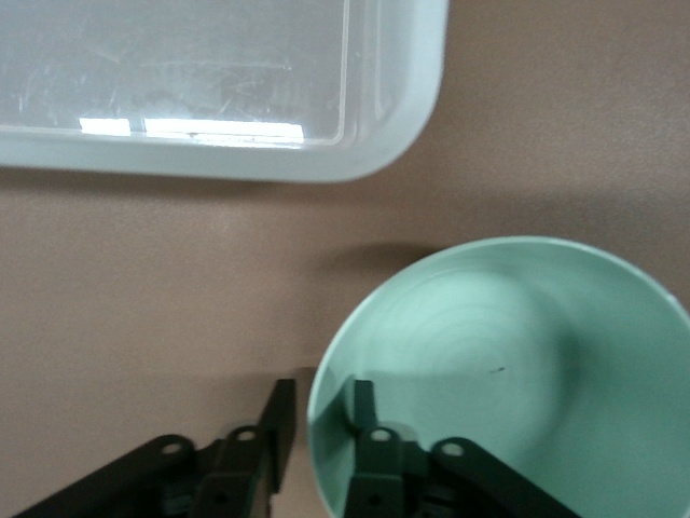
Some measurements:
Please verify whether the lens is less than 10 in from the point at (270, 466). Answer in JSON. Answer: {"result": true}
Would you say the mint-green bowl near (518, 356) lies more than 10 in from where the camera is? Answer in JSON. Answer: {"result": false}
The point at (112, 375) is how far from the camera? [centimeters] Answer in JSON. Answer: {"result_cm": 17.0}
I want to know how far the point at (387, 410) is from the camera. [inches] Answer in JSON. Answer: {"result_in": 6.5}
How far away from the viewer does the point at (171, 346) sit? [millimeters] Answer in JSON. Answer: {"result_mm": 168}
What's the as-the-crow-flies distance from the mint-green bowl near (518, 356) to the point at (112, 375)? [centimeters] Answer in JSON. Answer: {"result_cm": 16.3}
